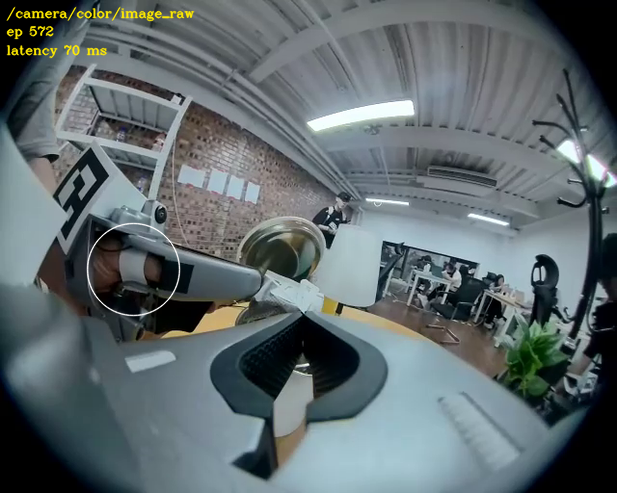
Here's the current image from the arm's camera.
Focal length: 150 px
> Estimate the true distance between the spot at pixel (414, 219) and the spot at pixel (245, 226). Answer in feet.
Estimated: 16.0ft.
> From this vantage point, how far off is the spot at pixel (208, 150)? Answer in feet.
Maybe 4.8ft.
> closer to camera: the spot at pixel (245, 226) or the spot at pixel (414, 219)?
The spot at pixel (245, 226), by the look of it.
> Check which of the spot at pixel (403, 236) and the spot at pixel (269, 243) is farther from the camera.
The spot at pixel (403, 236).
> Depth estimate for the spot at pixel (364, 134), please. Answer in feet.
Estimated at 6.5ft.
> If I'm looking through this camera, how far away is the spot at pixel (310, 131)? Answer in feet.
7.6ft.
